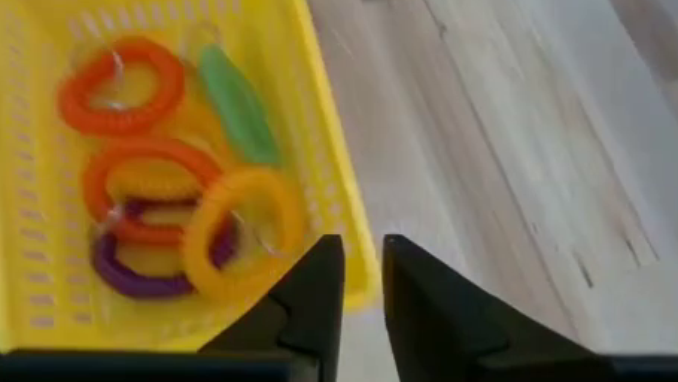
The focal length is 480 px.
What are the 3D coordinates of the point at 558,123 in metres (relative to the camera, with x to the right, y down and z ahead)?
(0.106, -0.033, 0.238)

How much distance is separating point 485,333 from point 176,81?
6.81 inches

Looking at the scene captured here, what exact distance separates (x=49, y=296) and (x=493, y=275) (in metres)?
0.174

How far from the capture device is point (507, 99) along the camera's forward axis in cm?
23.7

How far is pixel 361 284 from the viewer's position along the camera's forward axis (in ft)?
0.495

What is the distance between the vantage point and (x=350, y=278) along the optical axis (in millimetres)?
156

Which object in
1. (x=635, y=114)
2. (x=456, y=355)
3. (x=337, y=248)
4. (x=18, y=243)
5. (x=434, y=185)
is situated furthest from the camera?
(x=635, y=114)

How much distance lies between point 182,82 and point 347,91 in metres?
0.075

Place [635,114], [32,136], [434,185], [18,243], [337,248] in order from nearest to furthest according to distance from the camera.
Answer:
[337,248] < [18,243] < [32,136] < [434,185] < [635,114]

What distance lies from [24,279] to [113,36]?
0.116m

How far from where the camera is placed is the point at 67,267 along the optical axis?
174 millimetres

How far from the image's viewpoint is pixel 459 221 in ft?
0.719

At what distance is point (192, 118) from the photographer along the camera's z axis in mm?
205

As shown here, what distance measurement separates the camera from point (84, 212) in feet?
0.627

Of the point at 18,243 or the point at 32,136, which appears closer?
the point at 18,243

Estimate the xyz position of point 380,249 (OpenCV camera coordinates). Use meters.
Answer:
(0.018, 0.025, 0.210)

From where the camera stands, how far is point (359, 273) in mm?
153

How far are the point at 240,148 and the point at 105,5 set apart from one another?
0.274 feet

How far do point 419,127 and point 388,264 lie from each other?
0.454 ft

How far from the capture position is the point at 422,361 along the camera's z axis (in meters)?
0.079

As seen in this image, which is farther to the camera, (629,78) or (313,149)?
(629,78)

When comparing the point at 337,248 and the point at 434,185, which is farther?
the point at 434,185

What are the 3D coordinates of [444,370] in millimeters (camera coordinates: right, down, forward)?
(15, 25, 69)
